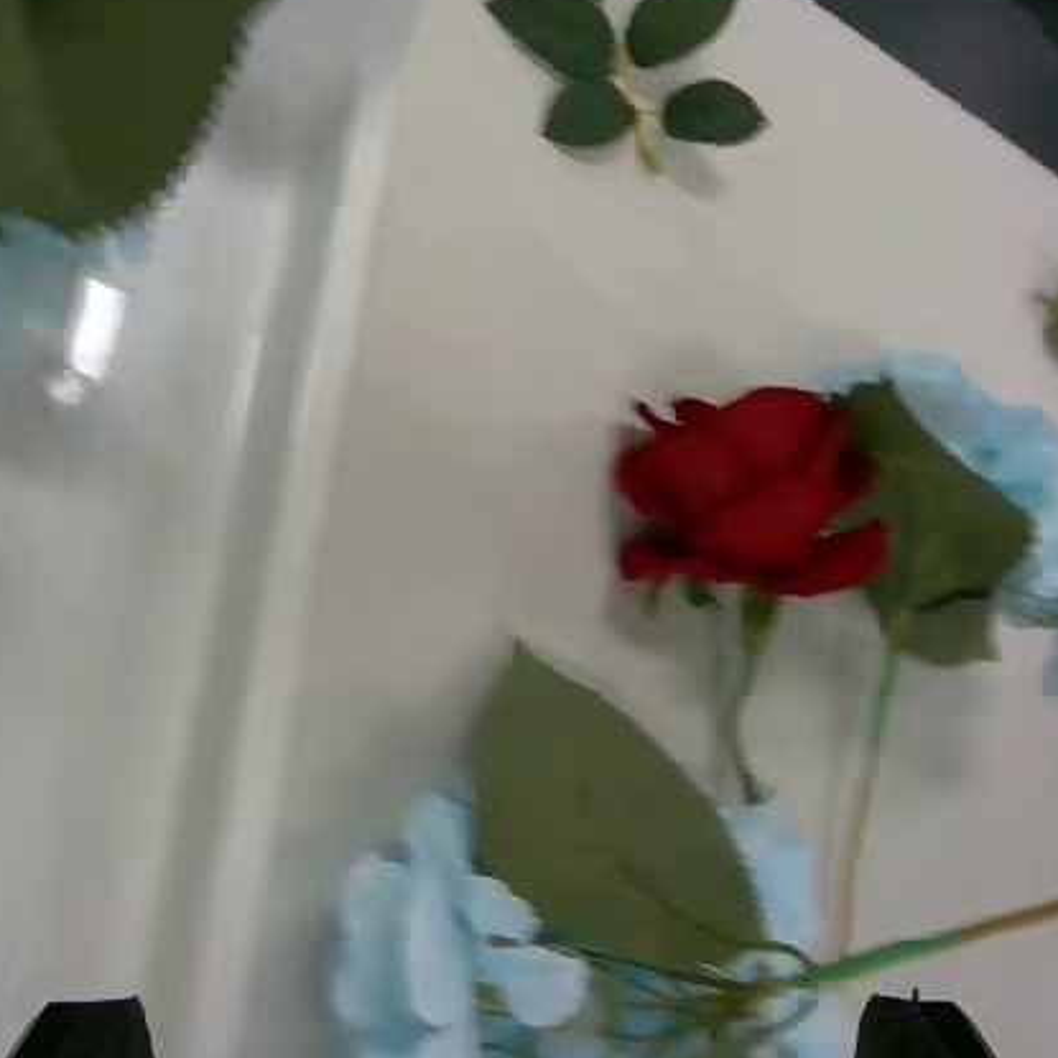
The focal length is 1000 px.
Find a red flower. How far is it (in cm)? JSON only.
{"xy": [766, 490], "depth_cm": 32.7}
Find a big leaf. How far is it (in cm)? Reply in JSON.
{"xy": [569, 801], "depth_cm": 29.5}
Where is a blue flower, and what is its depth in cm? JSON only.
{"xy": [424, 982], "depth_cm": 23.6}
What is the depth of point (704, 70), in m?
0.445
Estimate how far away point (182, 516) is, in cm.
27.1
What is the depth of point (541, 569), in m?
0.344
